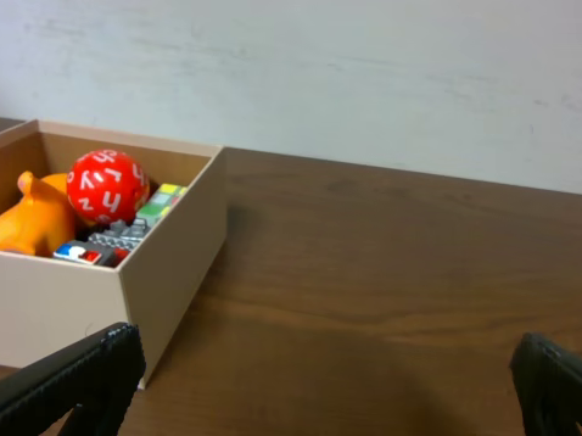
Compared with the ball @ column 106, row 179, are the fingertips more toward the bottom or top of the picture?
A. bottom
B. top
A
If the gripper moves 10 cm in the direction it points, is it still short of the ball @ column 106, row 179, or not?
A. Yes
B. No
A
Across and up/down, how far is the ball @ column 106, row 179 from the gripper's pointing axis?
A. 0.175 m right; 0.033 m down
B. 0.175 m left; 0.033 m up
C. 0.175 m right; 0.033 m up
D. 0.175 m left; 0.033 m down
D
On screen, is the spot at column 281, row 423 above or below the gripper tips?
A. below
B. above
A
